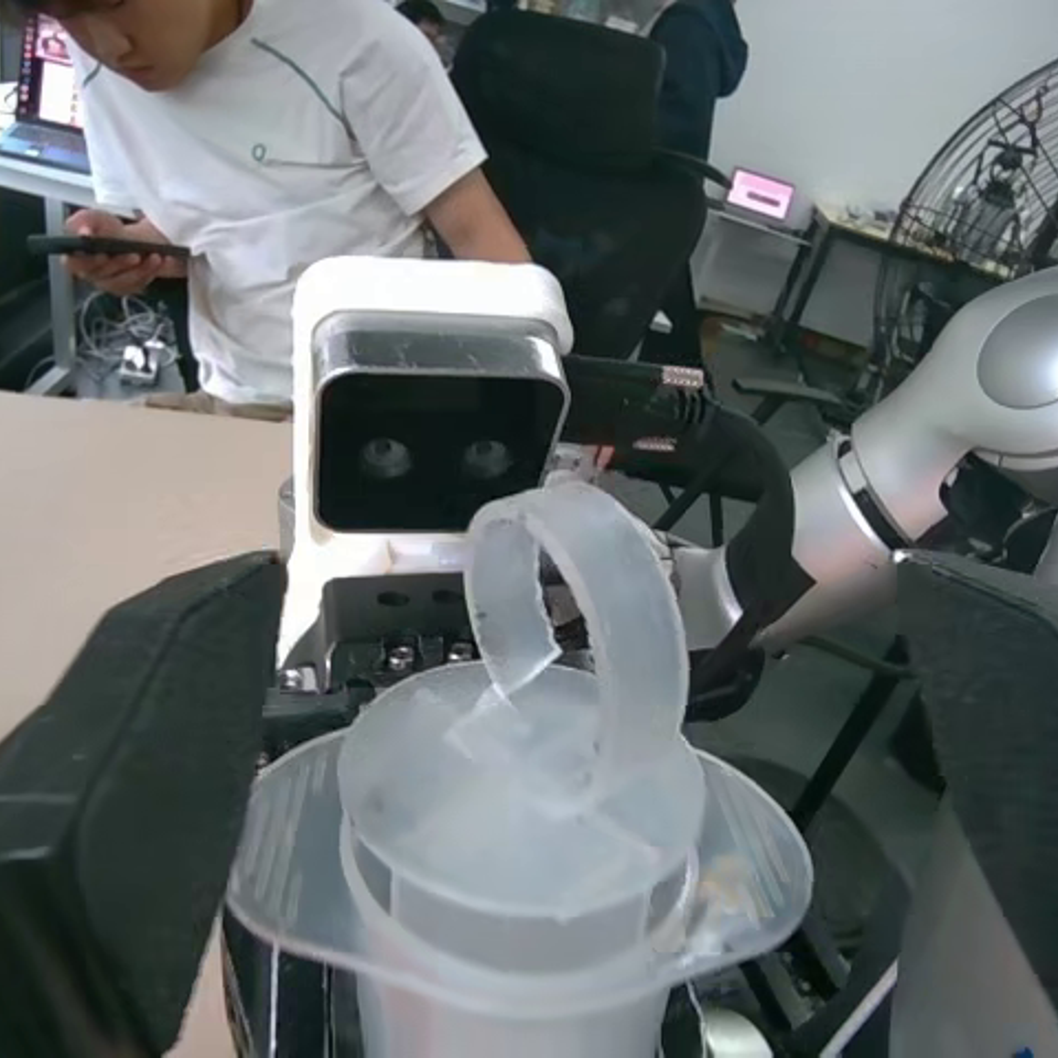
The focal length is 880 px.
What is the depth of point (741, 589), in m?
0.321
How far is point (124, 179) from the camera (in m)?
1.033
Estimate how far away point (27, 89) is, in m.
1.345
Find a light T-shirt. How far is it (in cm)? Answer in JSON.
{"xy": [316, 131], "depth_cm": 93.6}
